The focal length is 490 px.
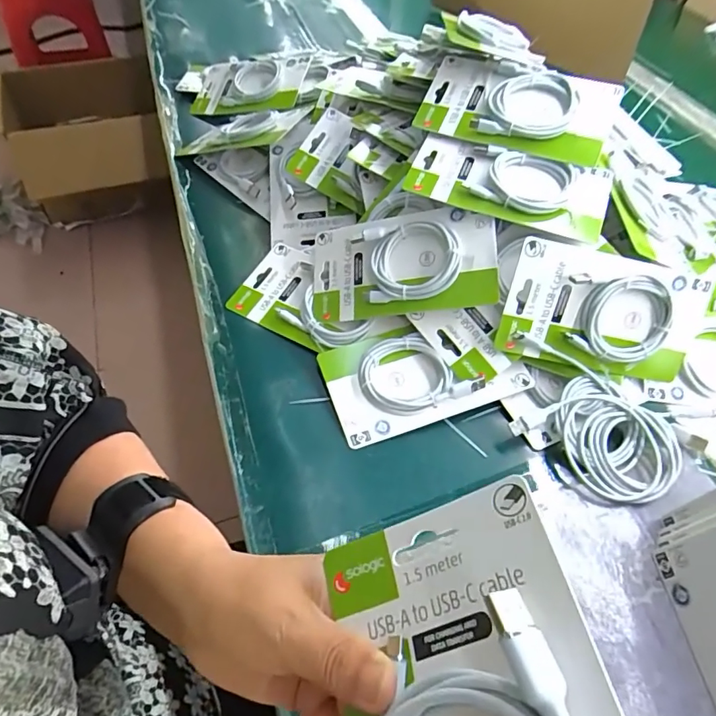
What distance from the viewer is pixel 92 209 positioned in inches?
63.19

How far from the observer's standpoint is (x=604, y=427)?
423mm

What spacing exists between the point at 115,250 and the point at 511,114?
153.9 cm

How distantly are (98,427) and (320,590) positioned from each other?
0.647ft

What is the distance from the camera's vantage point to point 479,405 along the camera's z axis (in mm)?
441

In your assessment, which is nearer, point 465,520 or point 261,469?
point 465,520

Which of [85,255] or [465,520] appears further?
[85,255]

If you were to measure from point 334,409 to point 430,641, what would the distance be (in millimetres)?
261

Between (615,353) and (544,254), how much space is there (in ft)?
0.372

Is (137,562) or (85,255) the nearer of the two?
(137,562)

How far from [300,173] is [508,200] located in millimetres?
251

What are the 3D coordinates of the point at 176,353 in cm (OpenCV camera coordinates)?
(-65.8, -1.6, 177.1)

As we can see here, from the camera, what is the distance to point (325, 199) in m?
0.563

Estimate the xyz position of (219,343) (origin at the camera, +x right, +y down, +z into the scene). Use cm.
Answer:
(-13.3, -1.4, 46.9)

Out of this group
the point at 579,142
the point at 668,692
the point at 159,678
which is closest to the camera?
the point at 668,692

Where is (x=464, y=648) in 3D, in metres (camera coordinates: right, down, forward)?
(0.039, 0.107, 0.180)

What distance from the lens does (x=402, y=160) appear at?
0.516 metres

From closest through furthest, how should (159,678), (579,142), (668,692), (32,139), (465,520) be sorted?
(465,520)
(668,692)
(159,678)
(579,142)
(32,139)

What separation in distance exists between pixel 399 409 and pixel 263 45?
948mm

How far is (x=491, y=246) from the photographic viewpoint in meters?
0.440

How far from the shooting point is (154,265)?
5.544 ft

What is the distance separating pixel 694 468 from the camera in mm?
422

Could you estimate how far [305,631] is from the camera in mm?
200
